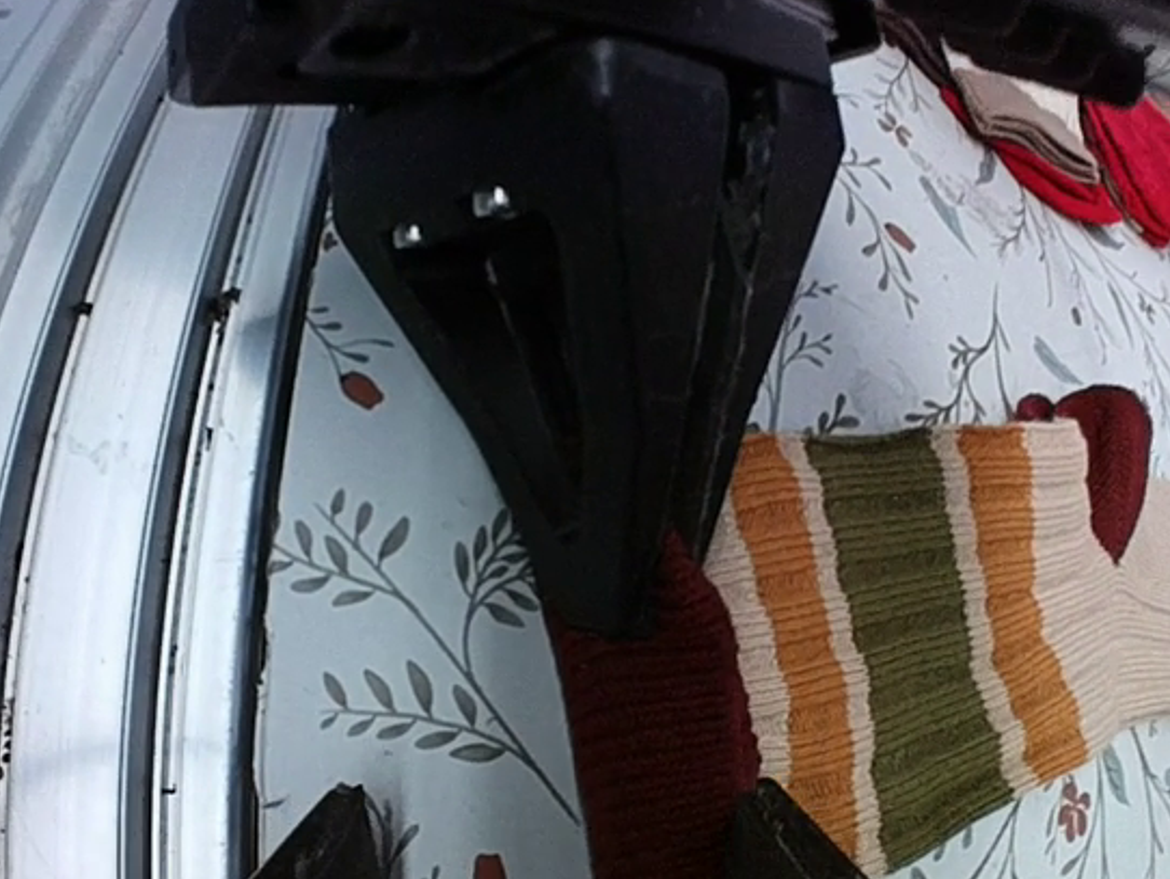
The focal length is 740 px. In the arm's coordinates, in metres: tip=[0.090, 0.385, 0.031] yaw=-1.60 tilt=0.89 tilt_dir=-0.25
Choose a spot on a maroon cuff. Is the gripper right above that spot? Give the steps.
Maroon cuff: pixel (659, 774)
Spot straight below the gripper: (522, 809)
Error right in the image ≈ 0.015 m
Error up in the image ≈ 0.005 m
Image right, in the arm's axes = (cos(yaw), sin(yaw)) = (cos(-1.60), sin(-1.60)) = (-0.029, -1.000)
Image up, in the arm's axes = (-sin(yaw), cos(yaw)) = (1.000, -0.029)
Move = error right × image right + error up × image up = 0.015 × (-0.029, -1.000) + 0.005 × (1.000, -0.029) = (0.005, -0.015) m
Goal = tip + move = (0.090, 0.385) + (0.005, -0.015) = (0.095, 0.370) m
Distance to move = √(0.005² + (-0.015)²) = 0.016 m
Lined up (within 0.02 m)? 0.016 < 0.02, so yes
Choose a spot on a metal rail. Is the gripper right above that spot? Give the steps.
Metal rail: pixel (109, 471)
Spot straight below the gripper: (522, 809)
Error right in the image ≈ -0.074 m
Error up in the image ≈ 0.053 m
Image right, in the arm's axes = (cos(yaw), sin(yaw)) = (cos(-1.60), sin(-1.60)) = (-0.029, -1.000)
Image up, in the arm's axes = (-sin(yaw), cos(yaw)) = (1.000, -0.029)
Move = error right × image right + error up × image up = -0.074 × (-0.029, -1.000) + 0.053 × (1.000, -0.029) = (0.055, 0.072) m
Goal = tip + move = (0.090, 0.385) + (0.055, 0.072) = (0.145, 0.457) m
Distance to move = √(0.055² + 0.072²) = 0.091 m
Lined up (within 0.02 m)? 0.091 ≥ 0.02, so no
